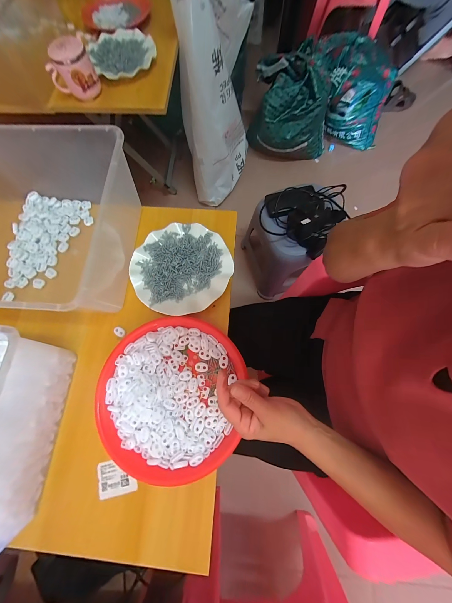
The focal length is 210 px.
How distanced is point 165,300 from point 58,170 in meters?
0.320

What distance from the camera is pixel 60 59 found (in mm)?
455

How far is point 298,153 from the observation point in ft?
3.221

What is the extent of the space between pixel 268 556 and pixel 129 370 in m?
0.851

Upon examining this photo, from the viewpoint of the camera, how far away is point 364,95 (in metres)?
0.808

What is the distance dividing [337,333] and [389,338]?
0.488ft

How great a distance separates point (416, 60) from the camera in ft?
3.181

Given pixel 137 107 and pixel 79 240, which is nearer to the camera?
pixel 79 240

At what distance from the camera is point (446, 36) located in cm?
89.0

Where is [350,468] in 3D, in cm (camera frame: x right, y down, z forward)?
(15.2, 20.3, 26.0)

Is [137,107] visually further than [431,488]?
Yes

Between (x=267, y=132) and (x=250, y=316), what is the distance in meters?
0.819

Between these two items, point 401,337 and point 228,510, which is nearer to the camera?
point 401,337

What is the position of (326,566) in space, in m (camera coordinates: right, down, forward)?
(0.271, 0.714, 0.575)

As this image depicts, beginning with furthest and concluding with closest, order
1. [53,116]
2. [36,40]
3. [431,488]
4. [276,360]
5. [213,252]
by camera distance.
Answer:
1. [36,40]
2. [53,116]
3. [276,360]
4. [213,252]
5. [431,488]

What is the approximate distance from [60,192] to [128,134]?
0.500 meters

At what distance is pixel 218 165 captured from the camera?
0.854 meters

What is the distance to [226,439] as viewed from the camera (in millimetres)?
325

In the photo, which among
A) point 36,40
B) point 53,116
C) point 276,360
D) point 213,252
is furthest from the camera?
point 36,40

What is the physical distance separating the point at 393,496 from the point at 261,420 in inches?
6.76

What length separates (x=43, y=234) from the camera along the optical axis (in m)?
0.429

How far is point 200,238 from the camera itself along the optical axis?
0.421 metres

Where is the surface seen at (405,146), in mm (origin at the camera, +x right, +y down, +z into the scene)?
(1011, -869, 1201)
